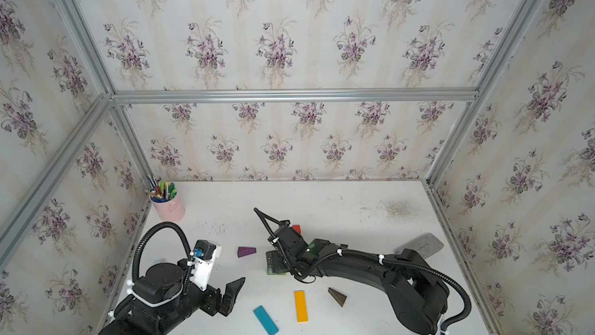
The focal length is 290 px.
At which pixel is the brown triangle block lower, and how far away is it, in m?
(340, 298), 0.882 m
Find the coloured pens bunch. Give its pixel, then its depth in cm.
(159, 191), 104.1 cm
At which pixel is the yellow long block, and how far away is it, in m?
(299, 296), 0.907 m
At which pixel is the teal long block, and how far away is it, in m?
(260, 311), 0.871 m
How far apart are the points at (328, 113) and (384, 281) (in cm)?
72.1
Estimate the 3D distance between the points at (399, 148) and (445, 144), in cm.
16.8
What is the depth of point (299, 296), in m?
0.904
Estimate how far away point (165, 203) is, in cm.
100.7
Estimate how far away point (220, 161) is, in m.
1.194
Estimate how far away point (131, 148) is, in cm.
107.8
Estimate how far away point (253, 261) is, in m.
0.987
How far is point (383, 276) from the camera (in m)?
0.522
